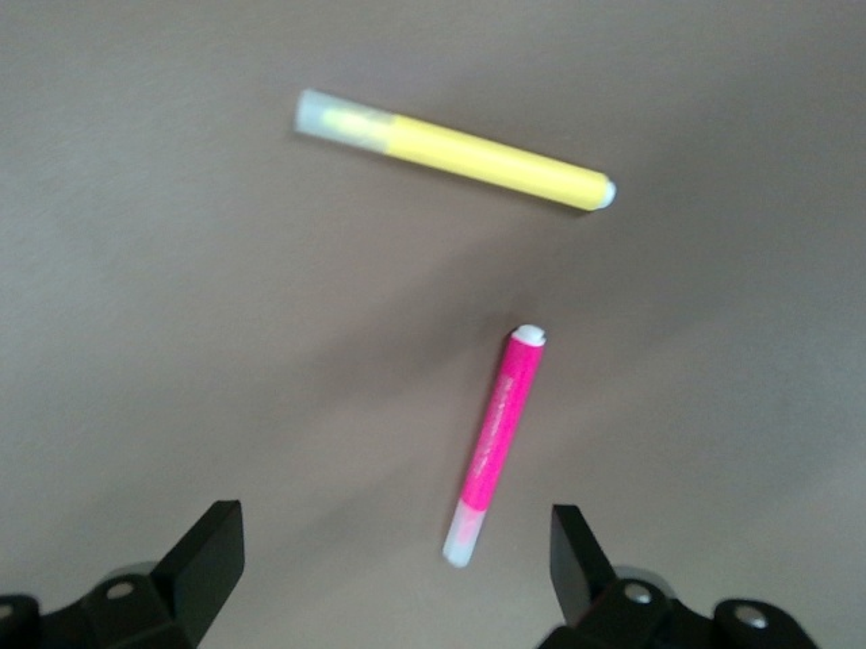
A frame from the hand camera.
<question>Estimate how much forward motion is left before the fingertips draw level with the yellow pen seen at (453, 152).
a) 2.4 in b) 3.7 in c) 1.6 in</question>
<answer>a) 2.4 in</answer>
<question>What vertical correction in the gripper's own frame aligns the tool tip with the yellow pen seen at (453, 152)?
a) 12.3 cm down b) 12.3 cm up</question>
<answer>b) 12.3 cm up</answer>
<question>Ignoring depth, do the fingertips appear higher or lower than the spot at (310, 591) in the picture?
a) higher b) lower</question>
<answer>a) higher</answer>
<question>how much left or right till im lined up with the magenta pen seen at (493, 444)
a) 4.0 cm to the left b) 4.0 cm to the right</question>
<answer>b) 4.0 cm to the right</answer>
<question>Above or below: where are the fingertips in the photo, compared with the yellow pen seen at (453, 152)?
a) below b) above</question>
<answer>a) below</answer>
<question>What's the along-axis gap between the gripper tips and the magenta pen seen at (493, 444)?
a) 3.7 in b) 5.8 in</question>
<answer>a) 3.7 in</answer>
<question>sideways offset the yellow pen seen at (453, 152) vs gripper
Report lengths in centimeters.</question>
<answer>1.8 cm to the right</answer>
